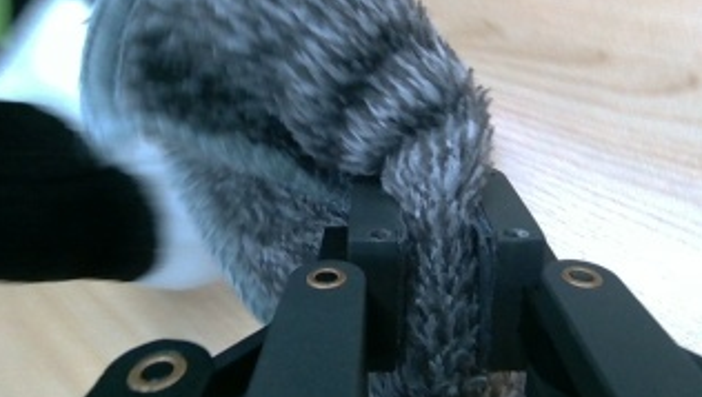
[request] Work out how far the spot at (585, 287) is from the camera's viewpoint. Measure in inches.
[reply] approximately 2.7 inches
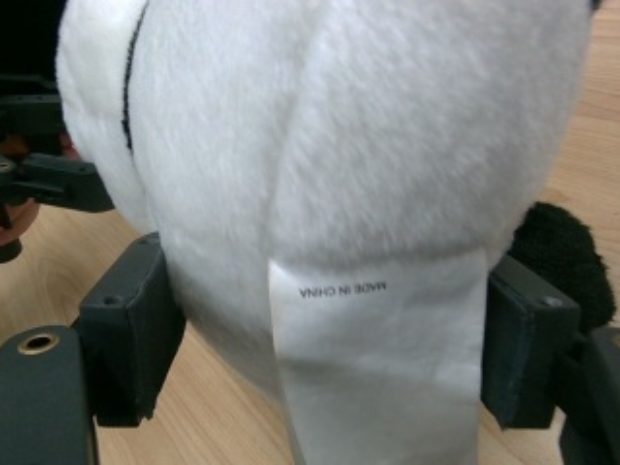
[request] Work out how far the spot at (475, 231) is from the camera's viewpoint. Measure in inches.
[reply] approximately 2.8 inches
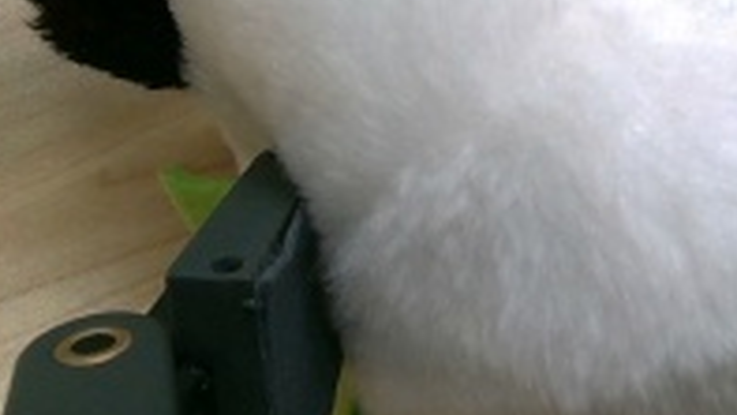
[request] Work out how far the spot at (387, 28) is from the camera's viewpoint. Measure in inches.
[reply] approximately 3.7 inches
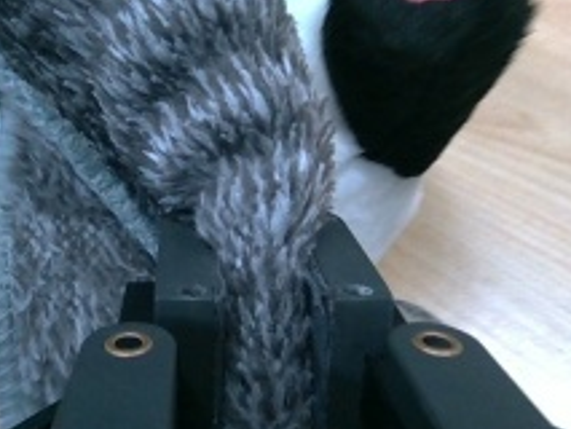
[request] Work out how far the spot at (470, 36) is from the camera's viewpoint. Measure in inches.
[reply] approximately 5.5 inches
